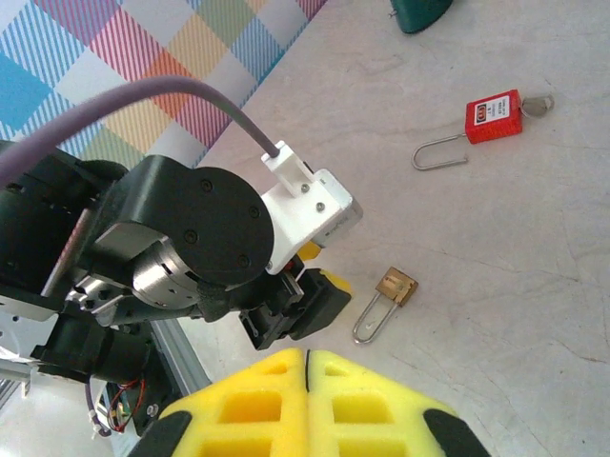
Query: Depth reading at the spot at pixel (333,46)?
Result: 0.635 m.
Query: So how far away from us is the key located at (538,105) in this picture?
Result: 0.329 m.
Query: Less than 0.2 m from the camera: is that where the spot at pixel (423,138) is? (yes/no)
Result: No.
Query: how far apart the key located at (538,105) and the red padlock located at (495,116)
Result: 0.036 m.
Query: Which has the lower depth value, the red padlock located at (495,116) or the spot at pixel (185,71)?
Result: The red padlock located at (495,116).
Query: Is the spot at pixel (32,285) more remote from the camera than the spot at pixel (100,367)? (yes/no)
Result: No.
